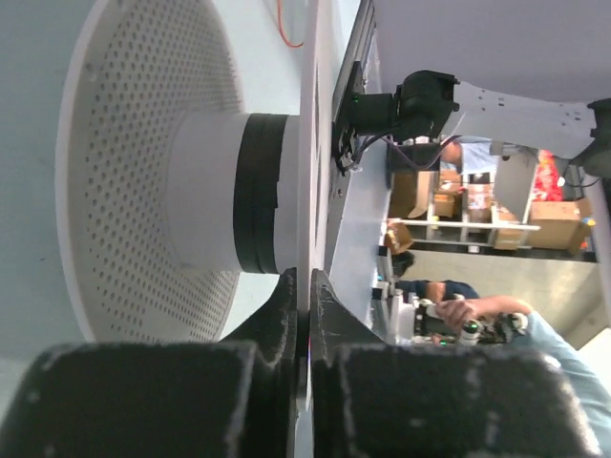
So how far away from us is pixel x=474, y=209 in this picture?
around 358.7 centimetres
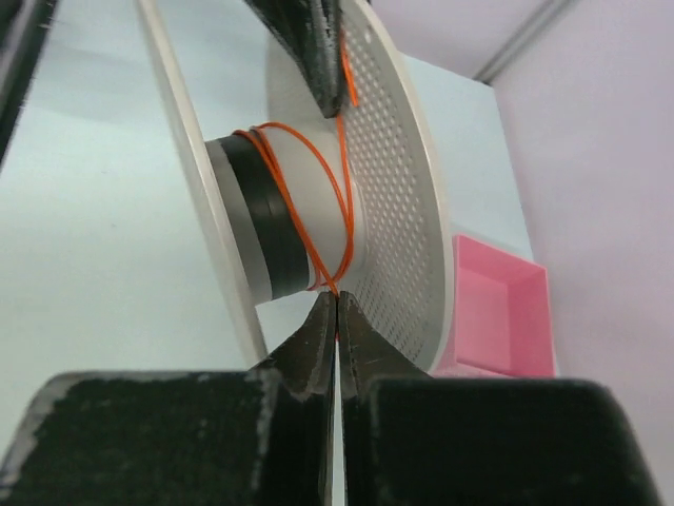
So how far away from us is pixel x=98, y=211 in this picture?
around 41.4 centimetres
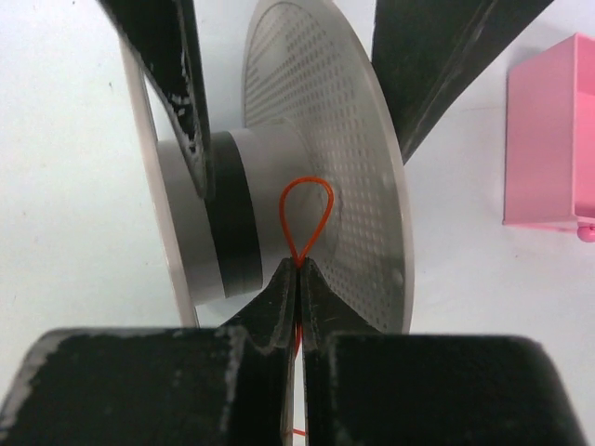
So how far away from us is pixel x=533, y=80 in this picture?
around 34.8 centimetres
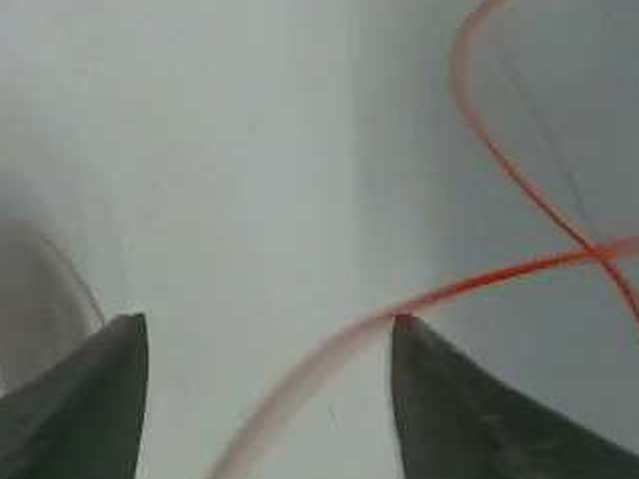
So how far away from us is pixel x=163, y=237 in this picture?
around 34.5 centimetres
